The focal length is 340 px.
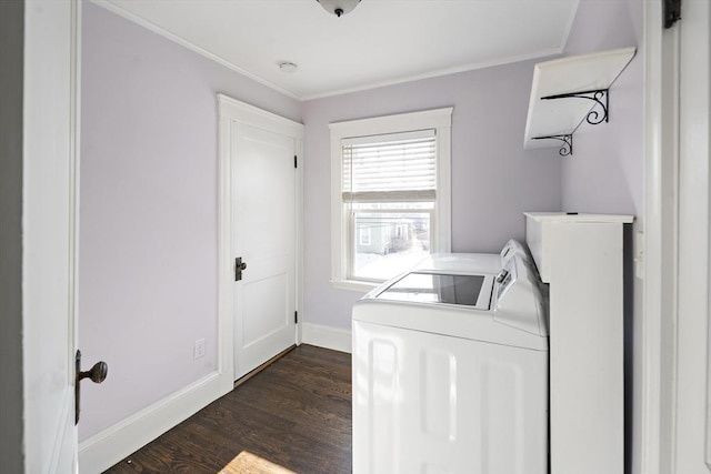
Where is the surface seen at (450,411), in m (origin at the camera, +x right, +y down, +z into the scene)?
(0.34, 0.63, 1.21)

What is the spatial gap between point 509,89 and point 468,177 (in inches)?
27.8

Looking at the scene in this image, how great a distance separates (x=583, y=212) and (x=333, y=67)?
2.04m

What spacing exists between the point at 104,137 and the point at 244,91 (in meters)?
1.20

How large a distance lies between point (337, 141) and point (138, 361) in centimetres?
232

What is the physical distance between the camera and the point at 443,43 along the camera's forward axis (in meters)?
2.29

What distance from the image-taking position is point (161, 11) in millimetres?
1895

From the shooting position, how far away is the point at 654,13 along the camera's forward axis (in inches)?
32.4

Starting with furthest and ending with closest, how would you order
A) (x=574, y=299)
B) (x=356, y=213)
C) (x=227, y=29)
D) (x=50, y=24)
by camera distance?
(x=356, y=213) → (x=227, y=29) → (x=574, y=299) → (x=50, y=24)

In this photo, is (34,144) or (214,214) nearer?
(34,144)

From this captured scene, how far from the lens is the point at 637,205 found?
0.97m

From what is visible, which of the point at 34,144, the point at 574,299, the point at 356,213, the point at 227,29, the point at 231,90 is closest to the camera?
the point at 34,144

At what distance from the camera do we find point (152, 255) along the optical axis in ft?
6.70

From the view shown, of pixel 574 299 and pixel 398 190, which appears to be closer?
pixel 574 299

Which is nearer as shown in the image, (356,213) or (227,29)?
(227,29)

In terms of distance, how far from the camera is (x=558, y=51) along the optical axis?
93.0 inches

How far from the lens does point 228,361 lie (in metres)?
2.54

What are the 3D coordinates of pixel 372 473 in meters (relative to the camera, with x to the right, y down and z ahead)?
(0.07, 0.96, 1.36)

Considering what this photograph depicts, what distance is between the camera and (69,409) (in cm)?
64

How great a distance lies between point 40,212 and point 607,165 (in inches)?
63.2

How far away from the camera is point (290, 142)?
3.22 metres

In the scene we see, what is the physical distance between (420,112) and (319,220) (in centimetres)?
136

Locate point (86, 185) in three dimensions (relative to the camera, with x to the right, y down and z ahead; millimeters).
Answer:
(-1369, -260, 1706)
